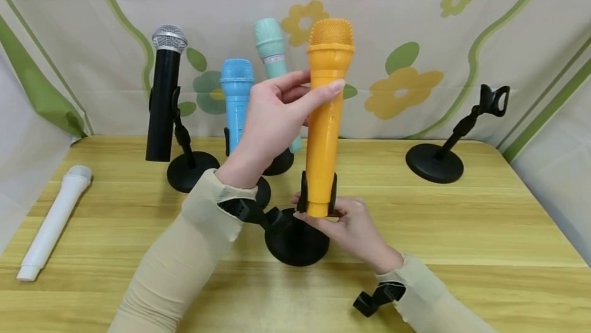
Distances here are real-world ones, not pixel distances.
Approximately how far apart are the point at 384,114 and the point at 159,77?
0.483 metres

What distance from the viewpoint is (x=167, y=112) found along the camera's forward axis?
1.324ft

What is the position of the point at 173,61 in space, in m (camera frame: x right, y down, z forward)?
(-0.184, -0.177, 0.405)

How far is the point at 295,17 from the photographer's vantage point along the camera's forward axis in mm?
452

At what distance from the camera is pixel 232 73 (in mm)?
371

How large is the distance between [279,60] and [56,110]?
47.1 cm

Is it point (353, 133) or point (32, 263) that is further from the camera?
point (353, 133)

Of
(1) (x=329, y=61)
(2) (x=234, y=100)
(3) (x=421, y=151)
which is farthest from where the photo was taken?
(3) (x=421, y=151)

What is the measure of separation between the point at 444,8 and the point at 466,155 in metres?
0.382

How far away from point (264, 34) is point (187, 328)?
497 millimetres

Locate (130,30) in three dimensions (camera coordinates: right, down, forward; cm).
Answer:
(-28.4, -26.0, 44.8)

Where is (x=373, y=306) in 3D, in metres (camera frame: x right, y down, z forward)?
(0.102, 0.209, 0.424)

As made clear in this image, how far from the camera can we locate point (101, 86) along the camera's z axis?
0.548 m

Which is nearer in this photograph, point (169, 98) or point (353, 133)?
point (169, 98)

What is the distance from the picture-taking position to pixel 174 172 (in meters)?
0.572

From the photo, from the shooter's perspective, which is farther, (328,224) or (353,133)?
(353,133)

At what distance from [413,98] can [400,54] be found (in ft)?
0.449

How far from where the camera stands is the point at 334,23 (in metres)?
0.277

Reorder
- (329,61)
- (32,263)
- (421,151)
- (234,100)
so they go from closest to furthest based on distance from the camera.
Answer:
(329,61) < (234,100) < (32,263) < (421,151)

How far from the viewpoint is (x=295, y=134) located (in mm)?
288

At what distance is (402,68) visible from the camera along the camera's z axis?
1.874 feet

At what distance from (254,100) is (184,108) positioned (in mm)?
358

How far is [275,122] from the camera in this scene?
0.279 meters
